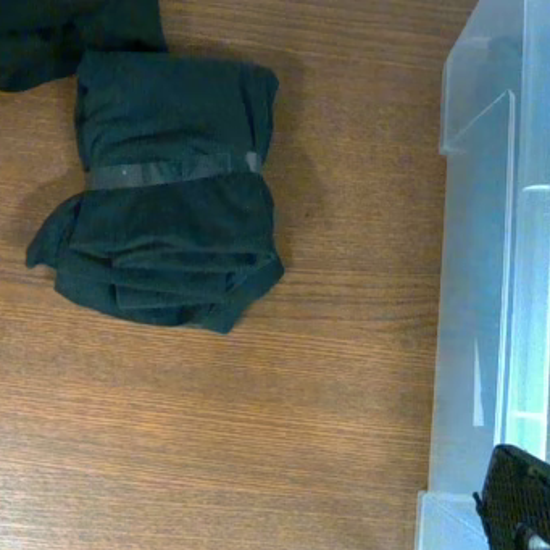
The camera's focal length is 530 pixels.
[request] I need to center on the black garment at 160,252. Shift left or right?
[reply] Should be left.
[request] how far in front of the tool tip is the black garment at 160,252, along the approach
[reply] 19.2 centimeters forward.
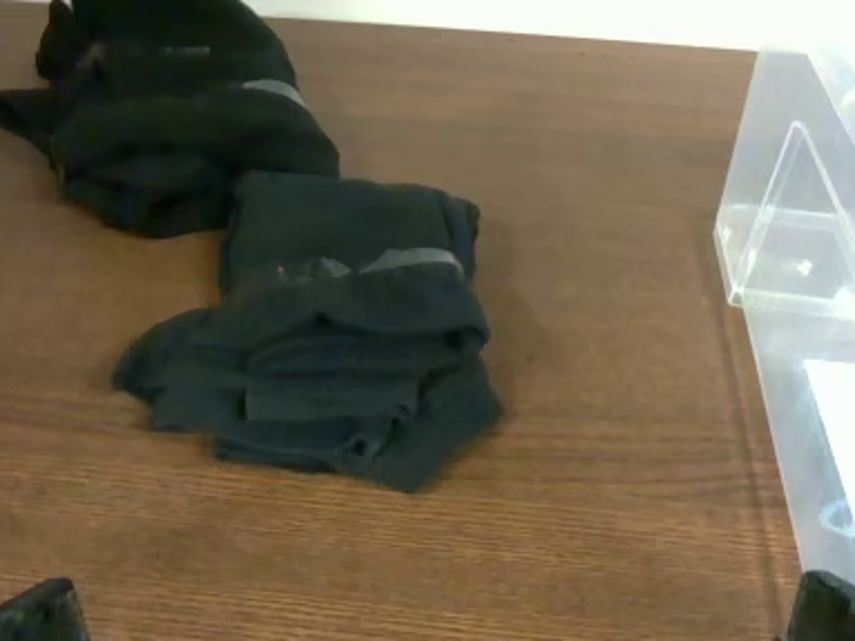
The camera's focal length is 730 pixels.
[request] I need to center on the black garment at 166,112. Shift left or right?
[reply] Should be left.
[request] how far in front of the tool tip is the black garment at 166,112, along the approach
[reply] 29.6 centimeters forward.
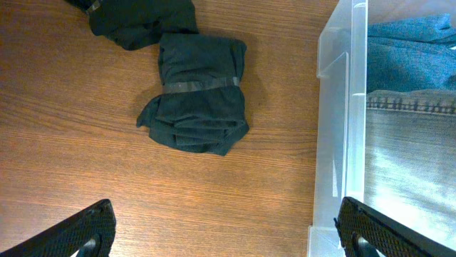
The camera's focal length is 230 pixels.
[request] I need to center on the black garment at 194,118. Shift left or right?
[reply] Should be left.
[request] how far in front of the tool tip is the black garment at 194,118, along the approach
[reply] 19.3 centimeters forward.
